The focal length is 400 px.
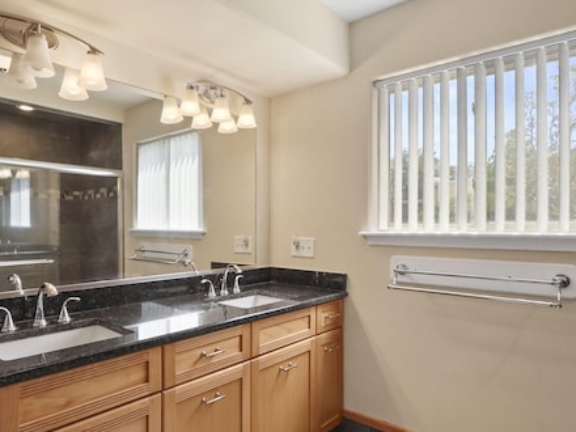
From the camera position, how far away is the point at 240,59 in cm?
204

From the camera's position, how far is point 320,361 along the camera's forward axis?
214 cm

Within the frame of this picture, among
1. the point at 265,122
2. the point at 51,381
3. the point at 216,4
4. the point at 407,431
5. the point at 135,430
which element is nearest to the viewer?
the point at 51,381

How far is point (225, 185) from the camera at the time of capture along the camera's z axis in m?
2.45

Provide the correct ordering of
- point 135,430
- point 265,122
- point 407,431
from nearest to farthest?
point 135,430 < point 407,431 < point 265,122

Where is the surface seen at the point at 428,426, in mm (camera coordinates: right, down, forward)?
(687, 1048, 2083)

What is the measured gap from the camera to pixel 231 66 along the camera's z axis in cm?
213

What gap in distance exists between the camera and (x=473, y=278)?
195cm

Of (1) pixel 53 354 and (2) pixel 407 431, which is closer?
(1) pixel 53 354

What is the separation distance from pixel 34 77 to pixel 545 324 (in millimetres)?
2337

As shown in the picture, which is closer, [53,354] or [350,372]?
[53,354]

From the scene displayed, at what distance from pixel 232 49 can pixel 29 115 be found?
95 centimetres

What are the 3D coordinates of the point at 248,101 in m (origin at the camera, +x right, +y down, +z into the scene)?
(-0.24, -0.66, 2.35)

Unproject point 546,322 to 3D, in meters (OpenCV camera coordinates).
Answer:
(1.07, 0.45, 1.83)

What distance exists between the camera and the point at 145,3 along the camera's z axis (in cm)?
149

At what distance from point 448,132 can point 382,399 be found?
1418 millimetres

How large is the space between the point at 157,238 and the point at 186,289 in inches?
12.5

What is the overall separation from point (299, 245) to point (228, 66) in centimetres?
111

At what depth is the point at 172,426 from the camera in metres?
1.35

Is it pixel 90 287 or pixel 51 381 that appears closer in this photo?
pixel 51 381

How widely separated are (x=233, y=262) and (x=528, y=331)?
148 cm

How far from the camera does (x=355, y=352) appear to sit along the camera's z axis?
232 centimetres

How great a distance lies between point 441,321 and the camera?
2.06 m
